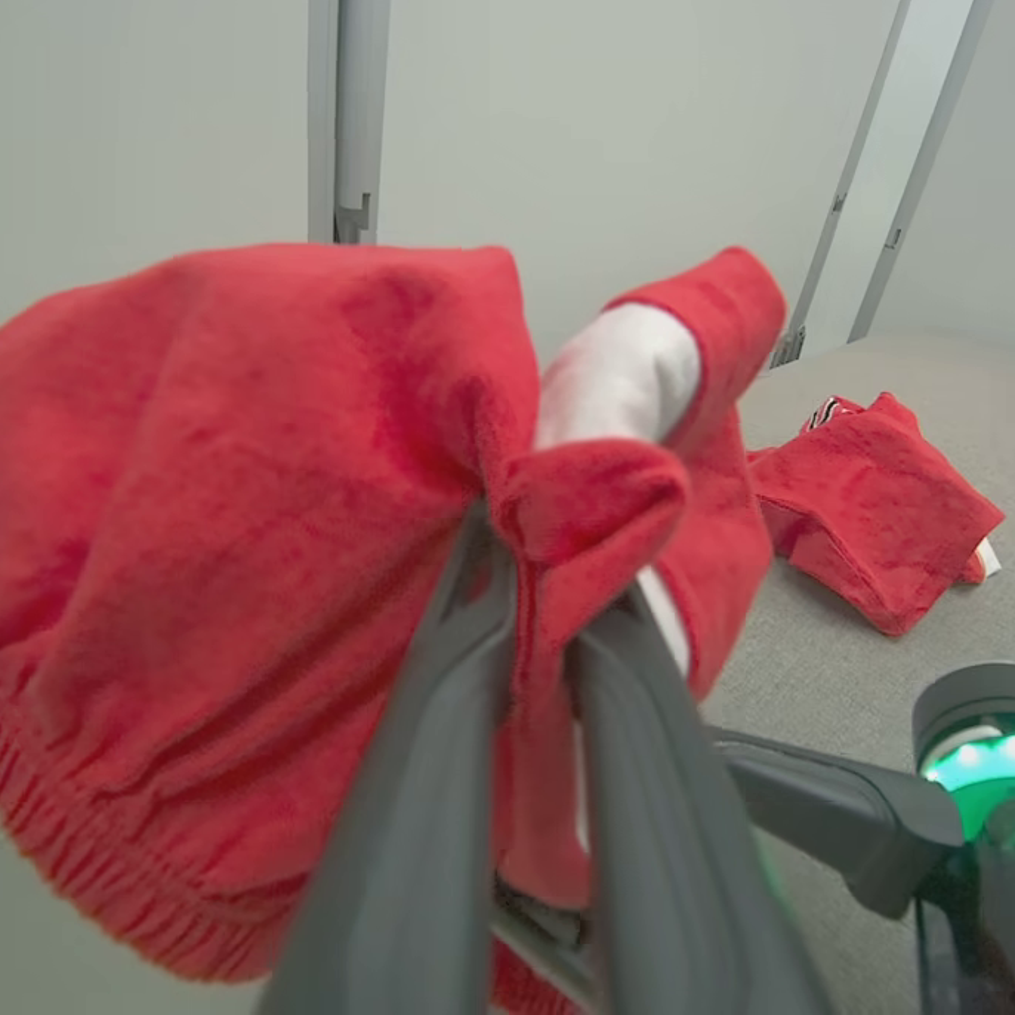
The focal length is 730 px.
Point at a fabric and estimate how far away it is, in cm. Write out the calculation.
Location: (882, 524)
Edge pixels: (799, 432), (943, 593)
Span in pixels = √((943 − 799)² + (593 − 432)²) = 216 px
Physical span ≈ 13.2 cm
Depth = focal length × physical span ÷ span in pixels = 730 × 13.2 ÷ 216 = 44.6 cm
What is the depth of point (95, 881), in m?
0.104
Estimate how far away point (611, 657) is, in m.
0.075
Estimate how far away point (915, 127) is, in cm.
129.6
